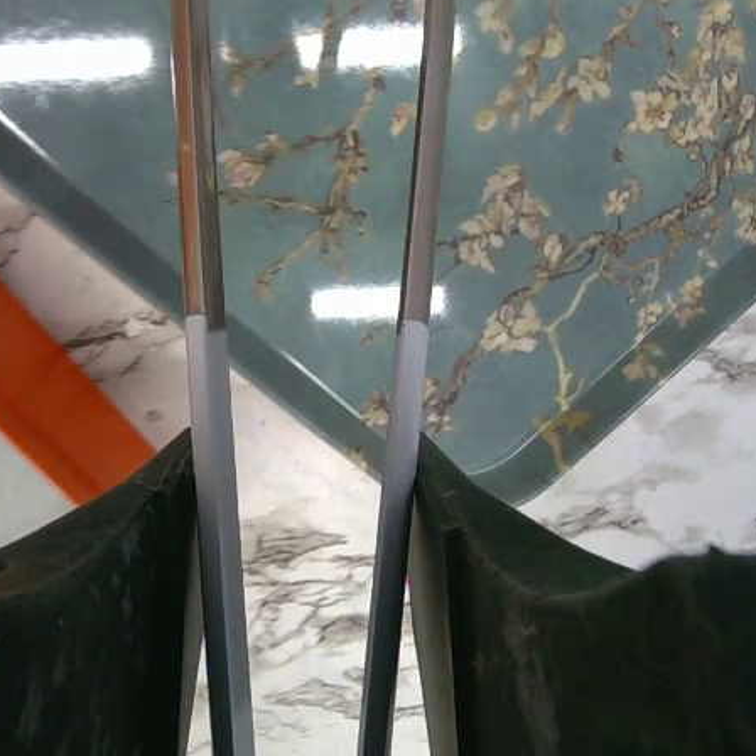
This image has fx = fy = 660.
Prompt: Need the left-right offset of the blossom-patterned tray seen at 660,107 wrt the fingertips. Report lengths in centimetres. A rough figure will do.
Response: 12cm to the right or so.

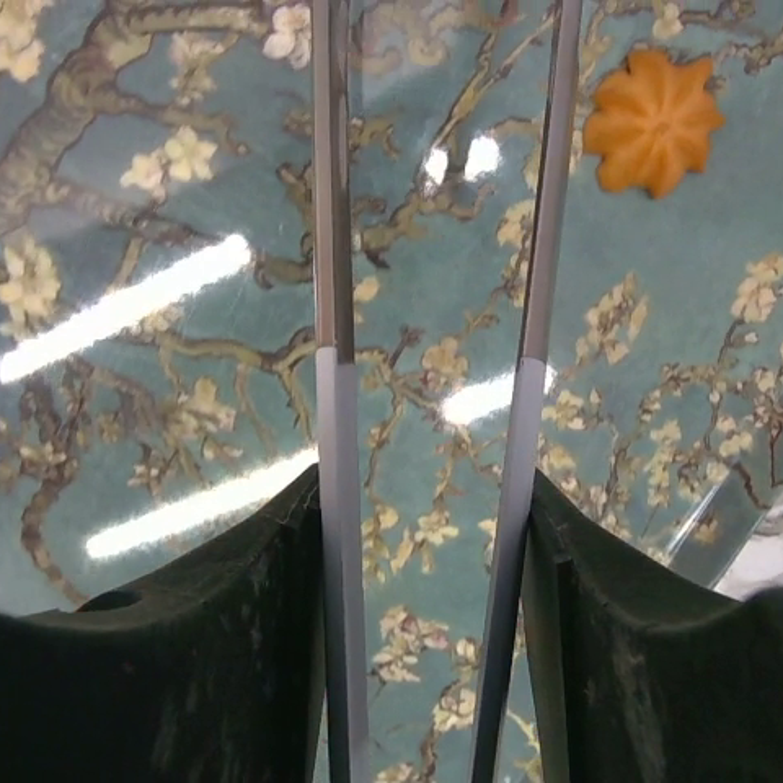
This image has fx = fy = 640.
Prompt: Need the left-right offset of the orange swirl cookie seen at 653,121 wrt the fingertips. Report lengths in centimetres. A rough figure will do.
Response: 7cm to the right or so.

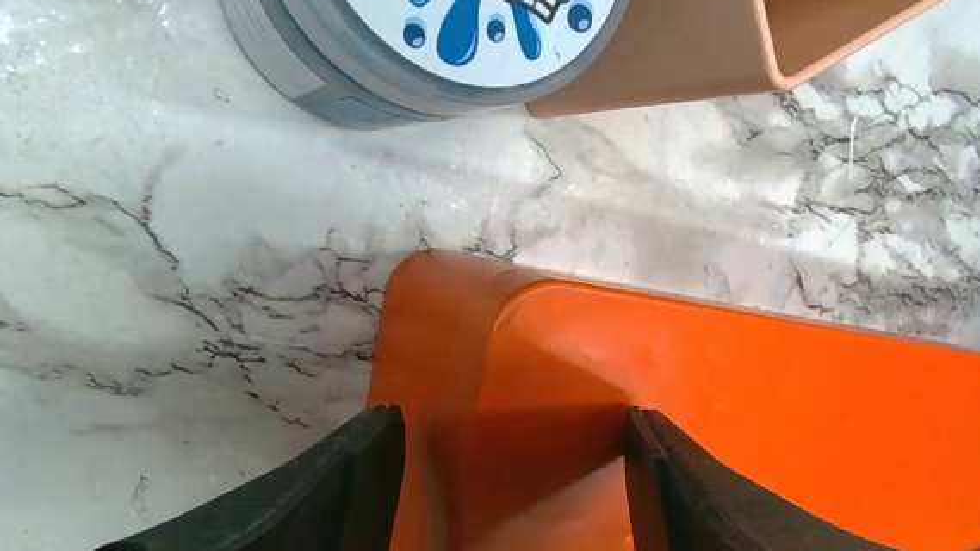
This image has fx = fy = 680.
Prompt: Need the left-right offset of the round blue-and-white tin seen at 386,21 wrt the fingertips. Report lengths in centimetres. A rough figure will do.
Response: 2cm to the left or so.

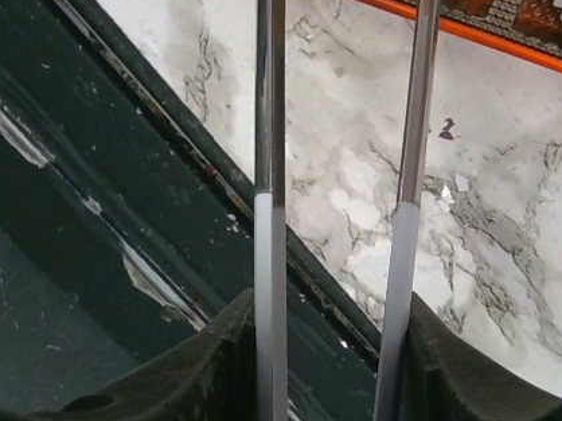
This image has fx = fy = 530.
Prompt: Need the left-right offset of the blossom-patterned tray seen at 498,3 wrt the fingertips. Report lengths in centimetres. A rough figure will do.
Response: 5cm to the right or so.

